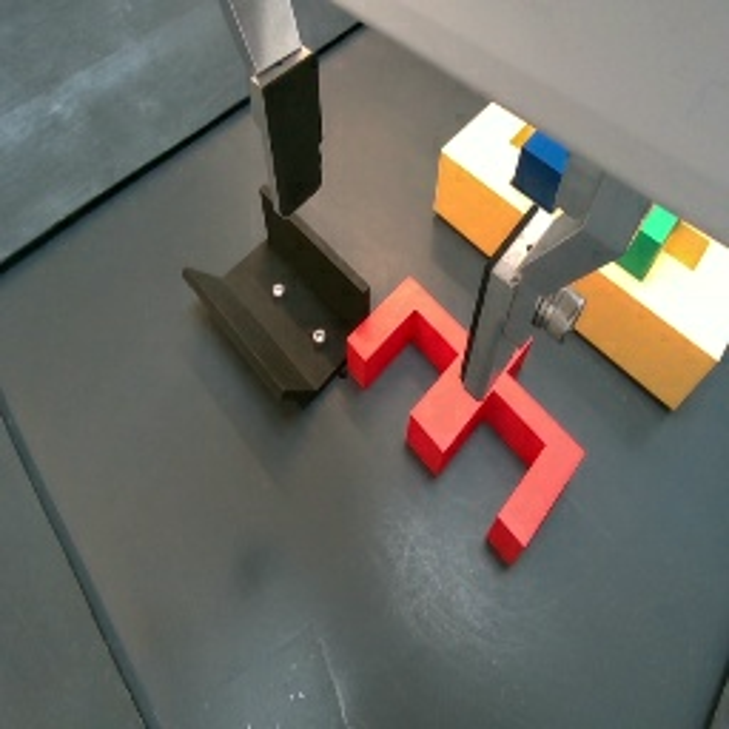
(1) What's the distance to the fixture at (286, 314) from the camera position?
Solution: It's 36.3 cm away.
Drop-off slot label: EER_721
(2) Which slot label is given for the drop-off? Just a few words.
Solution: EER_721
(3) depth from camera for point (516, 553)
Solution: Its depth is about 27.0 cm.
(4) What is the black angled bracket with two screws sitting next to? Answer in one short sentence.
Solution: It is next to the red branched part.
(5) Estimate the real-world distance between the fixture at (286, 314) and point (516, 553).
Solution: ~21.6 cm
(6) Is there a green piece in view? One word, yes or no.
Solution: Yes
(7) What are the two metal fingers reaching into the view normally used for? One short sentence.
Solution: They are normally used to grip and hold objects.
